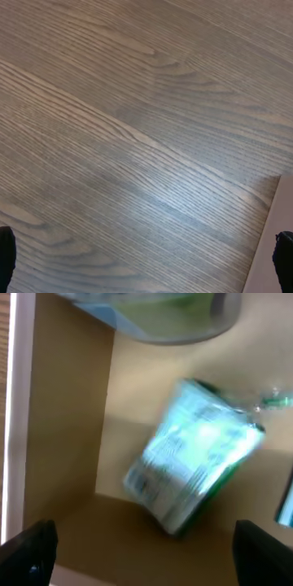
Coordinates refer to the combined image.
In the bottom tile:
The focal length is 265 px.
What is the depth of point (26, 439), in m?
0.12
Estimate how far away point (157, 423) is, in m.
0.20
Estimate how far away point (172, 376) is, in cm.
19.1
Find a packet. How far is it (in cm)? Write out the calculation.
Pixel: (195, 459)
Edge pixels: (139, 503), (228, 404)
Apparent span = √((228 - 139)² + (503 - 404)²) = 133 px
Real span ≈ 9.0 cm
Distance = focal length × real span / apparent span = 265 × 9.0 / 133 = 17.9 cm
